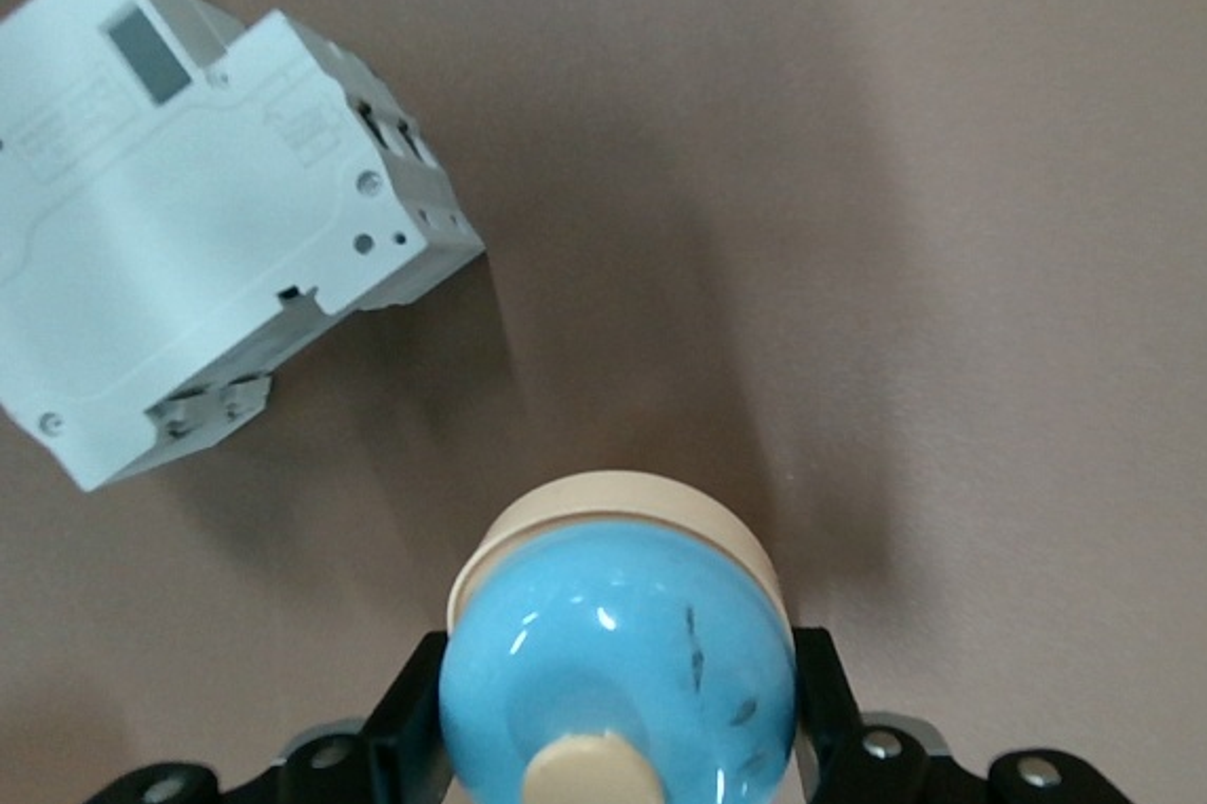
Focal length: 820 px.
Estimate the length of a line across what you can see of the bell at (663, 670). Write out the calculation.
True size ≈ 5.6 cm
Edge pixels: (442, 670), (796, 670)
Size in the image = 796 - 442 = 354 px
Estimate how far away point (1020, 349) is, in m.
0.160
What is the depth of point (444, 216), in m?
0.145
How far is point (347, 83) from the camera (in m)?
0.132
